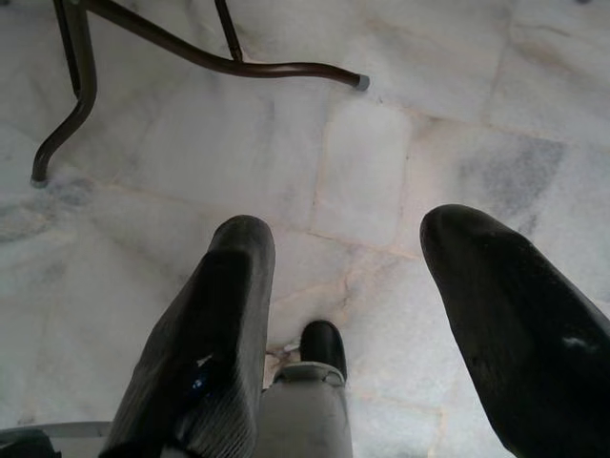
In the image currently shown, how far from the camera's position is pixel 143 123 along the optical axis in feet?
2.445

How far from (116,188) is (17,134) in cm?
26.6

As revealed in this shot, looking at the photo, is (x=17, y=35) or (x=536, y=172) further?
(x=17, y=35)

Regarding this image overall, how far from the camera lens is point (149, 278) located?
0.679m

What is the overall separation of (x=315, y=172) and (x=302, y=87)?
6.58 inches

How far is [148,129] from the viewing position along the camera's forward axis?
740 mm

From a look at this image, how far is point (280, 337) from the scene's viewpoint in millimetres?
644

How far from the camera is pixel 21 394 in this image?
672 millimetres

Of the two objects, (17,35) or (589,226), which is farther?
(17,35)

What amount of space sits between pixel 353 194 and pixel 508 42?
40.4cm

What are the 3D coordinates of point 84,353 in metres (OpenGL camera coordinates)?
(-0.390, -0.223, -0.671)

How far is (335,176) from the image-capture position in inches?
26.79

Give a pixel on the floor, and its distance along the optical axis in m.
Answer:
[400, 143], 0.682 m

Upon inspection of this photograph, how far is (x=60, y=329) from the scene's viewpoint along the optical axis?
681 millimetres

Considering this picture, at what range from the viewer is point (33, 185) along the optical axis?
0.736 m

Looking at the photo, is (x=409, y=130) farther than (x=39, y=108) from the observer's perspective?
No

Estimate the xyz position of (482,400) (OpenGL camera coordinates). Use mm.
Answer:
(35, -34, -76)

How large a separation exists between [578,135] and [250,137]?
22.55 inches
